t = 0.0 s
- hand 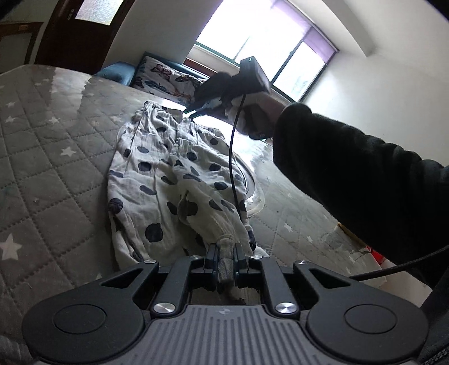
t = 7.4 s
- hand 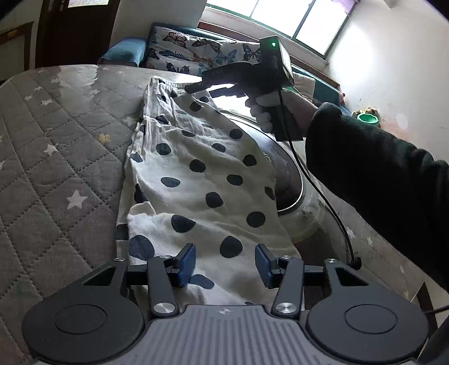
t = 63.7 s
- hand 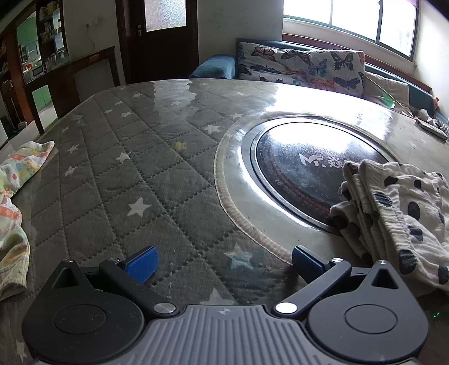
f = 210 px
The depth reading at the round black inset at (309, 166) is 25 cm.
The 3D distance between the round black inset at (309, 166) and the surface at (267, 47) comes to 171 cm.
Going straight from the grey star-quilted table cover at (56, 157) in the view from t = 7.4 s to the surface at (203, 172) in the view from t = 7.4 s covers 19 cm.
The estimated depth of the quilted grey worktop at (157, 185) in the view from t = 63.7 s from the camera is 22 cm.
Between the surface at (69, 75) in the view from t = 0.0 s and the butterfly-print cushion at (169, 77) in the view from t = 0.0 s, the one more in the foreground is the surface at (69, 75) in the view from t = 0.0 s.
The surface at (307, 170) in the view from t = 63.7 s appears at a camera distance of 24 cm.
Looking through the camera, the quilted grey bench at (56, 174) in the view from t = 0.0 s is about 19 cm away.
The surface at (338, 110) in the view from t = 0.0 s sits 240 cm from the camera.
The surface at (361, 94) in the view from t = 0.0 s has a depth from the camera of 205 cm.
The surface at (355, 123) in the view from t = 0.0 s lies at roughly 212 cm from the camera.
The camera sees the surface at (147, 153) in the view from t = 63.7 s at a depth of 26 cm.
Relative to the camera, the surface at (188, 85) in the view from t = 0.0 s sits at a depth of 169 cm.
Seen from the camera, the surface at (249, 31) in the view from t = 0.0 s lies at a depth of 217 cm.
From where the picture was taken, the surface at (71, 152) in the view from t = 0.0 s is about 23 cm away.
